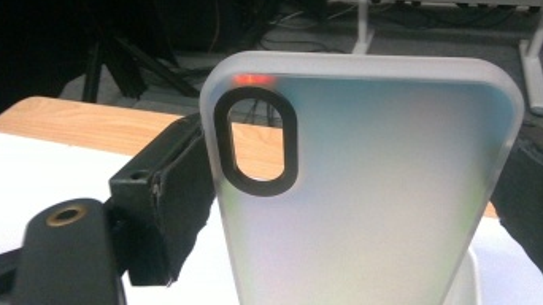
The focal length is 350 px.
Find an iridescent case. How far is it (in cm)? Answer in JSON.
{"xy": [350, 229], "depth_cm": 8.9}
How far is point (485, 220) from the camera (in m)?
0.318
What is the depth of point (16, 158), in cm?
43.0
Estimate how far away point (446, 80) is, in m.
0.068
